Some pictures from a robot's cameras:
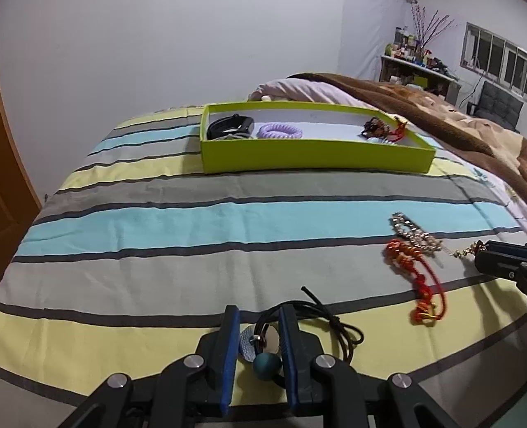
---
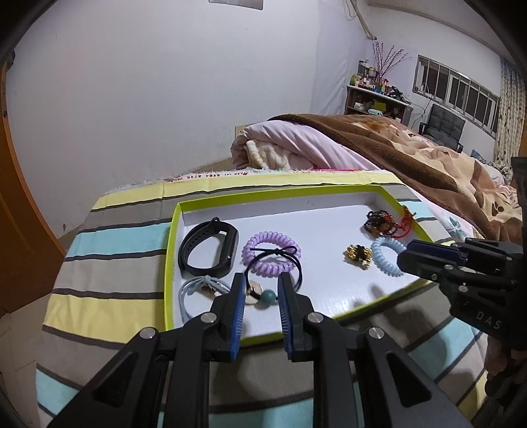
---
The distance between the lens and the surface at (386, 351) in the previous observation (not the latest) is 11.0 centimeters.
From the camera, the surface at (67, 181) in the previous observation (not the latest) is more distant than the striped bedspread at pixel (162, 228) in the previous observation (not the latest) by 6.2 centimeters.
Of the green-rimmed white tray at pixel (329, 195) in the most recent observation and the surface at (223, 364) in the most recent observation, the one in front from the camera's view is the surface at (223, 364) in the most recent observation.
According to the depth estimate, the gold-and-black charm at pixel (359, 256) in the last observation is 19.0 centimeters from the camera.
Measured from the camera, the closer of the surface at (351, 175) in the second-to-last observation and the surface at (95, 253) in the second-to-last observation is the surface at (95, 253) in the second-to-last observation.
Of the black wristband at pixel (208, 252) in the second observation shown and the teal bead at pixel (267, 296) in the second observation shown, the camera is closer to the teal bead.
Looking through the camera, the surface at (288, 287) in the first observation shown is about 14.3 centimeters away.
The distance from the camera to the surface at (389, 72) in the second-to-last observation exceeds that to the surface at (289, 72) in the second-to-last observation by 51.5 centimeters.
